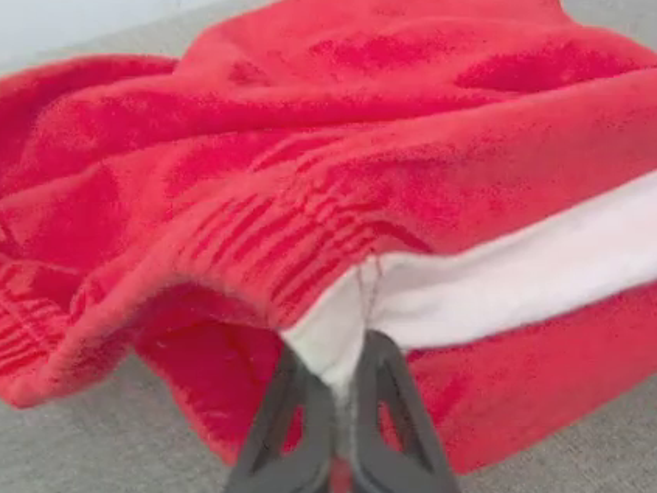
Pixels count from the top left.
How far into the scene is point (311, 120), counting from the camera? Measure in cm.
25.3 cm
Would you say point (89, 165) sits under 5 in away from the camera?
no
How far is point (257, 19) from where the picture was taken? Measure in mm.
299 mm
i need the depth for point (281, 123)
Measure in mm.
251 mm
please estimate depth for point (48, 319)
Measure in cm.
17.7 cm
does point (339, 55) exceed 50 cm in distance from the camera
no
